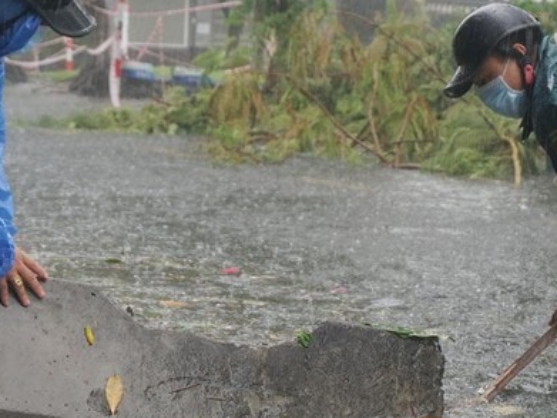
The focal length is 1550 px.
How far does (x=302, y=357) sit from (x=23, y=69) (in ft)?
102

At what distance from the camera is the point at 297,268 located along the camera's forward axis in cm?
766

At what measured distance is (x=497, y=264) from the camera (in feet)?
26.3

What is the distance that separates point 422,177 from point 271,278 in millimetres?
5898

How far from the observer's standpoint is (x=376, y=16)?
590 inches

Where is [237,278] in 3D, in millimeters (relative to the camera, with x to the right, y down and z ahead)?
(-191, 324, 7242)

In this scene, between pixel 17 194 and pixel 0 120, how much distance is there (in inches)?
228

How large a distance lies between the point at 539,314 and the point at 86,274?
206 centimetres

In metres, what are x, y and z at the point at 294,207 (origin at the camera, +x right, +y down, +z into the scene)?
(0.11, -0.01, 10.40)

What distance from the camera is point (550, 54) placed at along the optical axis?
176 inches

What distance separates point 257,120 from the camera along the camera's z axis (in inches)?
592

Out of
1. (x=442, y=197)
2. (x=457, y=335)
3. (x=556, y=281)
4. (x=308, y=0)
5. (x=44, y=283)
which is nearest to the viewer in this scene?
(x=44, y=283)

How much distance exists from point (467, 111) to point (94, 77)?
545 inches

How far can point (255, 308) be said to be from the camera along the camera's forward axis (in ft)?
21.0

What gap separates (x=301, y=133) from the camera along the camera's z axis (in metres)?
14.3

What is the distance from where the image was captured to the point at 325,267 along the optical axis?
306 inches

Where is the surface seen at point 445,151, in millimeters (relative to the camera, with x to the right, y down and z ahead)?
(1460, -499, 13536)

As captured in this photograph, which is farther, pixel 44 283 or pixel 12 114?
pixel 12 114

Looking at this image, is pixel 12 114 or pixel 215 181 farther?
pixel 12 114

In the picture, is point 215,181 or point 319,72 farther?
point 319,72

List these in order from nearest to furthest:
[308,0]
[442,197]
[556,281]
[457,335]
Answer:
[457,335], [556,281], [442,197], [308,0]

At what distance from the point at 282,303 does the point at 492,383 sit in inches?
67.0

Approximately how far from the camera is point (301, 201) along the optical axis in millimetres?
10772
